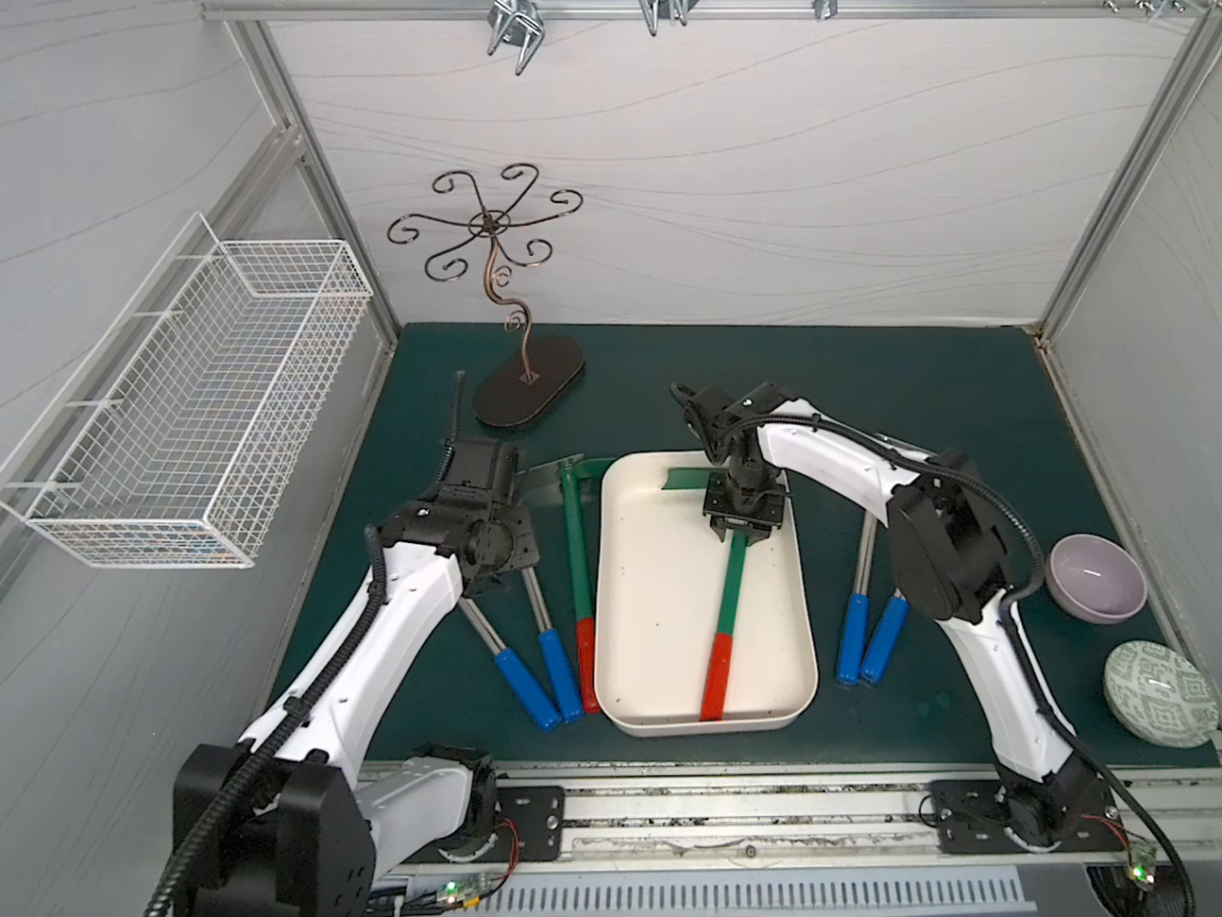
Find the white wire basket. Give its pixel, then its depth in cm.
(179, 437), 69.9 cm
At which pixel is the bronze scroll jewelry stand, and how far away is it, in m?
(521, 383), 1.141 m
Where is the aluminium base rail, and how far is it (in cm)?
(629, 816), 76.4 cm
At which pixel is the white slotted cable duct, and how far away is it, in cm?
(517, 890), 71.8 cm
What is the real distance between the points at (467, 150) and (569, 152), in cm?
14.6
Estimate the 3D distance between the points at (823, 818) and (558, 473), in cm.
55.5
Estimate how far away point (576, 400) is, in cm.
114.6
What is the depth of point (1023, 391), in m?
1.17
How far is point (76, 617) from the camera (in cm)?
62.5
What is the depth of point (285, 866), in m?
0.39
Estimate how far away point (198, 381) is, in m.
0.74
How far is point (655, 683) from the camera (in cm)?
83.9
